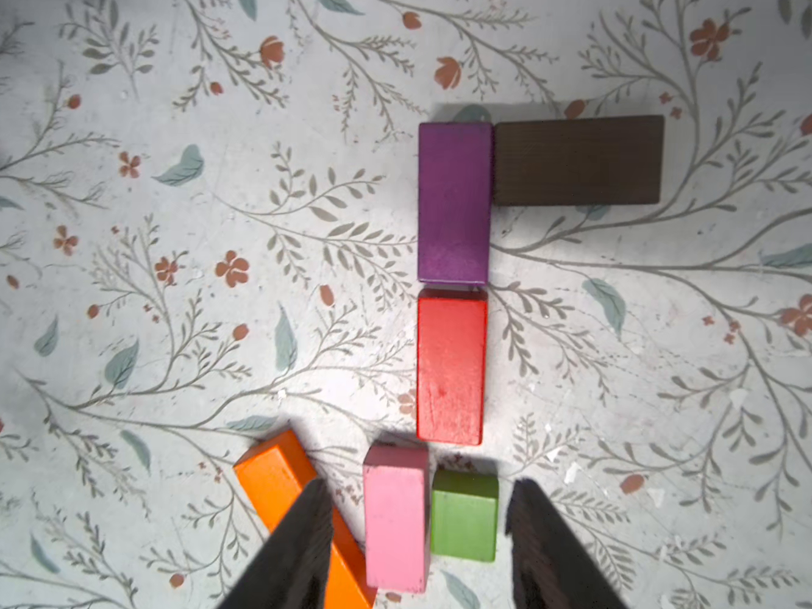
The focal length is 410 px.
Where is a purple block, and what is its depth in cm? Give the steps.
Pixel: (453, 144)
Endpoints: (419, 203), (491, 203)
Span in the image = 491 - 419 = 72 px
Physical span ~ 2.8 cm
Depth = focal length * physical span / span in the image = 410 * 2.8 / 72 = 15.9 cm
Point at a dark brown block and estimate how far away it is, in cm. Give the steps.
Pixel: (559, 161)
Endpoints: (494, 162), (662, 159)
Span in the image = sqrt((662 - 494)**2 + (162 - 159)**2) = 168 px
Physical span ~ 6.0 cm
Depth = focal length * physical span / span in the image = 410 * 6.0 / 168 = 14.6 cm
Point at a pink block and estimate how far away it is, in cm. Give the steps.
Pixel: (392, 466)
Endpoints: (396, 447), (396, 590)
Span in the image = 590 - 447 = 143 px
Physical span ~ 6.5 cm
Depth = focal length * physical span / span in the image = 410 * 6.5 / 143 = 18.6 cm
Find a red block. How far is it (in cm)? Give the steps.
Pixel: (453, 314)
Endpoints: (449, 442), (453, 292)
Span in the image = sqrt((453 - 449)**2 + (442 - 292)**2) = 150 px
Physical span ~ 6.2 cm
Depth = focal length * physical span / span in the image = 410 * 6.2 / 150 = 16.9 cm
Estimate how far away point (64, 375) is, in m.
0.221
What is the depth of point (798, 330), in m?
0.161
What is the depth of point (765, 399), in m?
0.167
